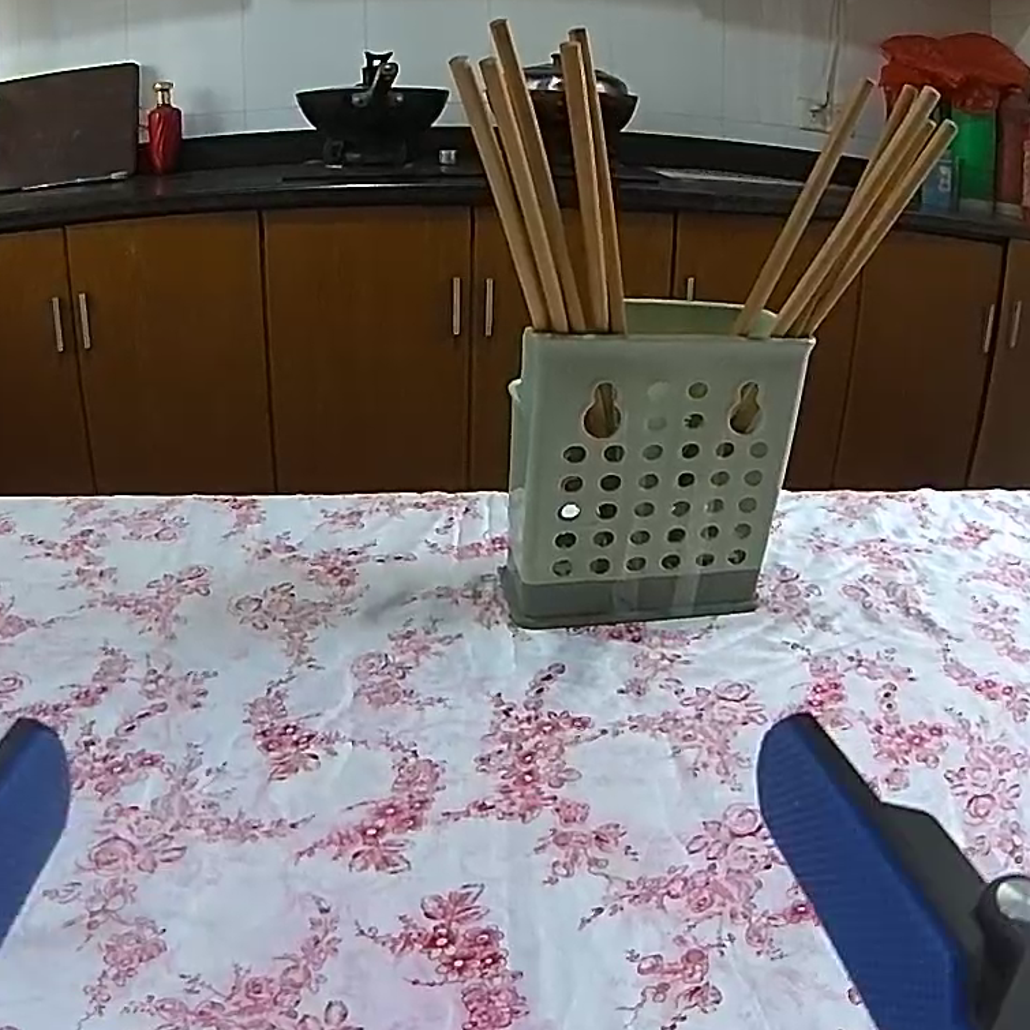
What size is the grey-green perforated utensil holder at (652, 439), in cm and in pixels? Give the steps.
Physical size ≈ 15.4 cm
Edges: (648, 618), (665, 302)
Size in the image = √((665 - 648)² + (618 - 302)²) = 316 px
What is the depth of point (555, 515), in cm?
36.9
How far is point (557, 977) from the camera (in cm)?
21.5
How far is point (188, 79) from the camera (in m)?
1.812
